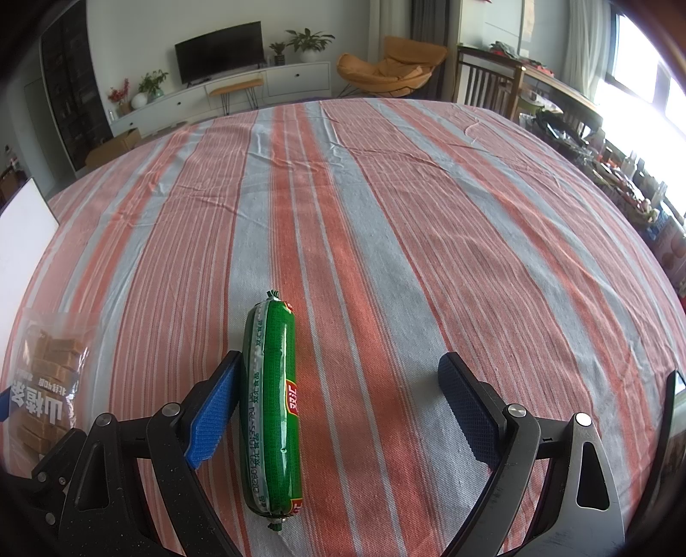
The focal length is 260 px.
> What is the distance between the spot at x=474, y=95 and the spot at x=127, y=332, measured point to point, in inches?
Somewhere around 89.4 inches.
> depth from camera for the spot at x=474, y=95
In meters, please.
I'd say 1.431 meters.
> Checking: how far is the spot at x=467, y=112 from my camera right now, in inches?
It's 15.3 inches away.
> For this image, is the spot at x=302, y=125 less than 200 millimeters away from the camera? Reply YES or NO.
NO
